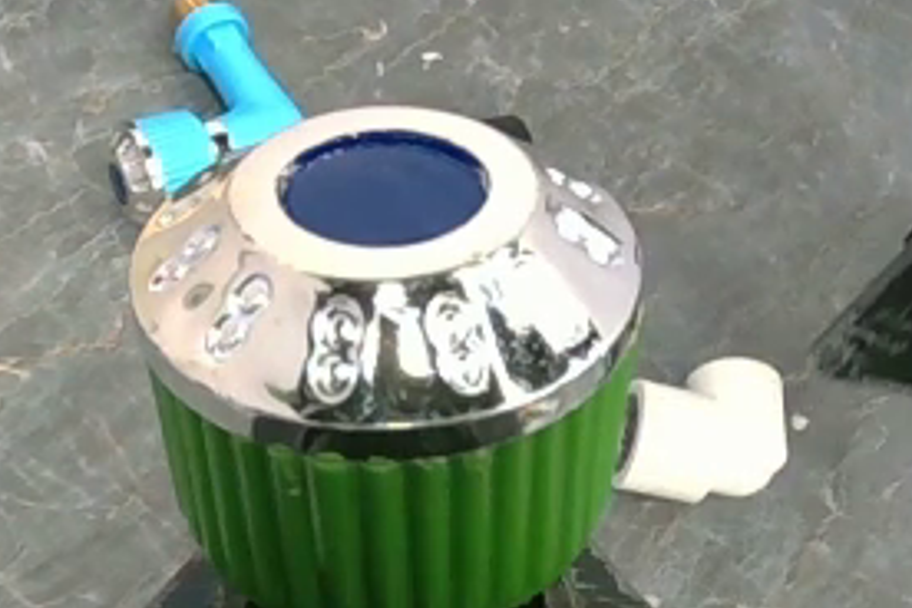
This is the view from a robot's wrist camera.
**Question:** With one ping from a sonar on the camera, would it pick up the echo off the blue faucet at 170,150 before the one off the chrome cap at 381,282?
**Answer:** No

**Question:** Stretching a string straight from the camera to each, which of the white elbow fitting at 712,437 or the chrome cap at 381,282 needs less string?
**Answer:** The chrome cap

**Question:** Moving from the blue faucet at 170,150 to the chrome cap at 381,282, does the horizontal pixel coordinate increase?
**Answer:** Yes

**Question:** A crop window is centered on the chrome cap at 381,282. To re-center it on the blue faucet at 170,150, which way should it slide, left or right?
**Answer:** Left

